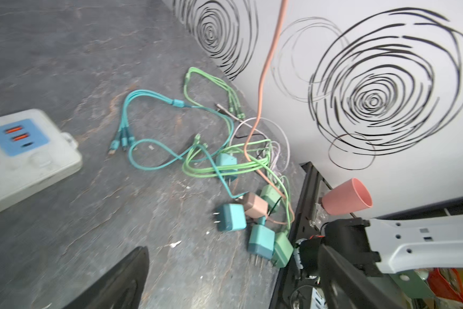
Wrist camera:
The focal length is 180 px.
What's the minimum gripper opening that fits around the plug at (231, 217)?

51 millimetres

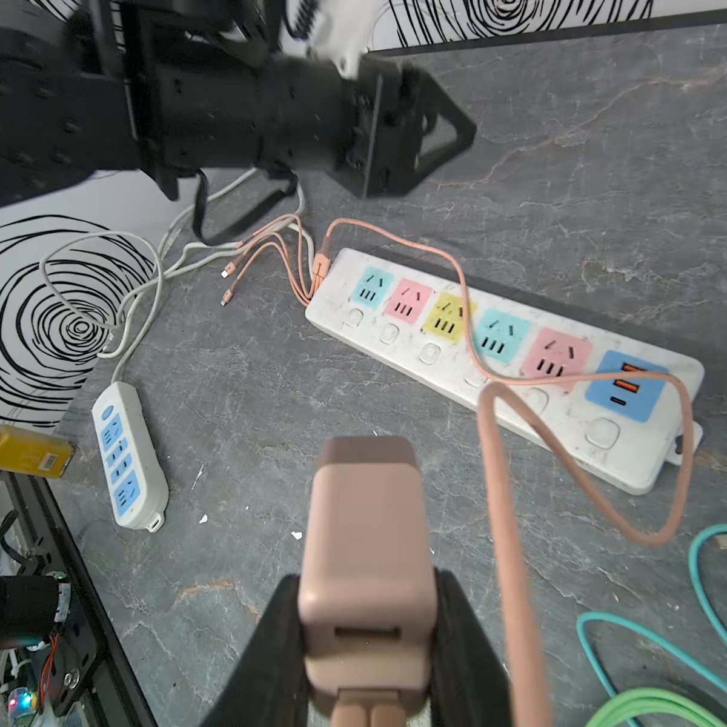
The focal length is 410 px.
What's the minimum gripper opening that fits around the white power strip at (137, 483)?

63 millimetres

